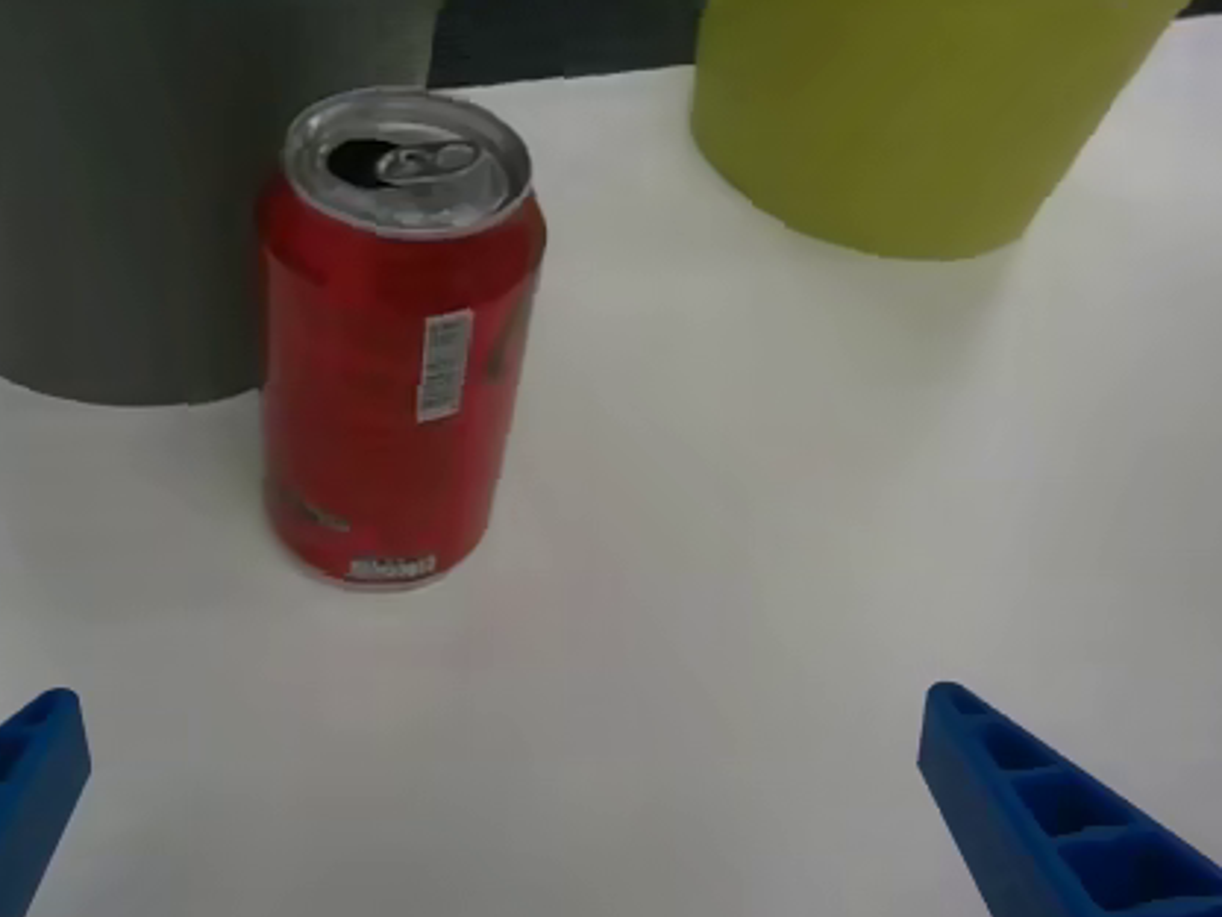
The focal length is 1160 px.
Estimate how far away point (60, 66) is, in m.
0.26
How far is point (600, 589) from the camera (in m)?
0.33
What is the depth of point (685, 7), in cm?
218.4
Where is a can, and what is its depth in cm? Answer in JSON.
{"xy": [398, 271], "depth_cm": 23.5}
